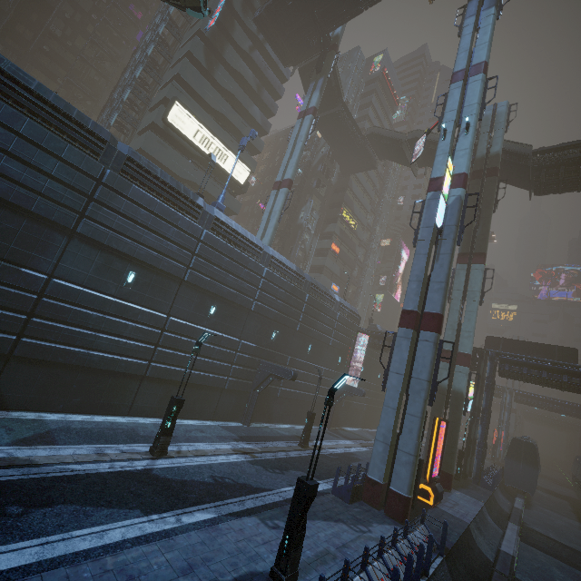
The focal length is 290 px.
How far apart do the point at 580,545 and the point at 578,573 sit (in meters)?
7.86

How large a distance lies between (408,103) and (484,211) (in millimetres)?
69574

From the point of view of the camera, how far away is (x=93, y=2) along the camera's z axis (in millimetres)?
45344

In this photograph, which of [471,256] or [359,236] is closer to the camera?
[471,256]

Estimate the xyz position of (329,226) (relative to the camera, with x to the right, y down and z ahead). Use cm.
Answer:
(641, -1063, 4825)

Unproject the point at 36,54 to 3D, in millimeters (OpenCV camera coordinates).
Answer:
(-35756, -33326, 40938)

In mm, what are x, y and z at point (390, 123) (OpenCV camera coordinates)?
(20773, -34496, 60156)

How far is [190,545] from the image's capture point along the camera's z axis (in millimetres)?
8023

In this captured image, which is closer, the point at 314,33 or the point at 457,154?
the point at 457,154

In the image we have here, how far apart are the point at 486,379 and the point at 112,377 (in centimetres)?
3133

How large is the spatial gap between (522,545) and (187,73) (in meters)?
46.8

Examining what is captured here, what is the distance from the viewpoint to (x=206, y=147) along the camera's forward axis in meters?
30.9

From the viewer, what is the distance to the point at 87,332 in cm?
1445

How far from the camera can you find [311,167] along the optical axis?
47.0 metres

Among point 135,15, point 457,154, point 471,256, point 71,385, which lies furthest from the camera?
point 135,15

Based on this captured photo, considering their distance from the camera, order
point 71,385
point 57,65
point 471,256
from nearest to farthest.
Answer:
point 71,385, point 471,256, point 57,65

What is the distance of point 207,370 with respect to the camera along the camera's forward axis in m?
19.8

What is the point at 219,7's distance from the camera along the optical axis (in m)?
29.7

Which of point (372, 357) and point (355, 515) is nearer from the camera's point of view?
point (355, 515)

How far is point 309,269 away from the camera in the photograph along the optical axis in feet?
154

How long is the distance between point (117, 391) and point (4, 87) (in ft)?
48.1

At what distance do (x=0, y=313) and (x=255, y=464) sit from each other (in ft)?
44.0

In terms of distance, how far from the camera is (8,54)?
3897cm
